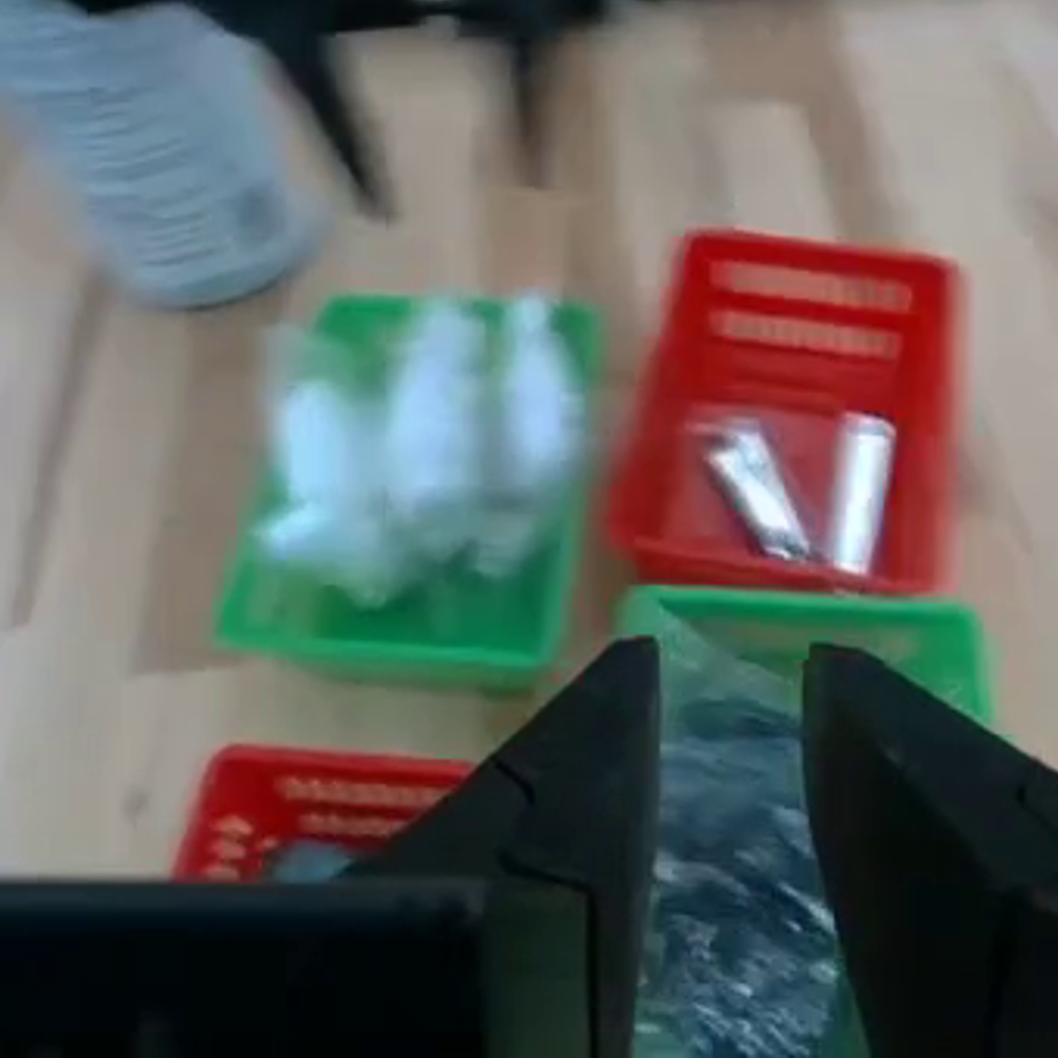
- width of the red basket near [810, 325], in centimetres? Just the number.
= 11.5
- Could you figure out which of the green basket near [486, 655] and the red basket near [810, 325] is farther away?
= red basket
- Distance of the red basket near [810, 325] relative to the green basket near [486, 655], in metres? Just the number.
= 0.209
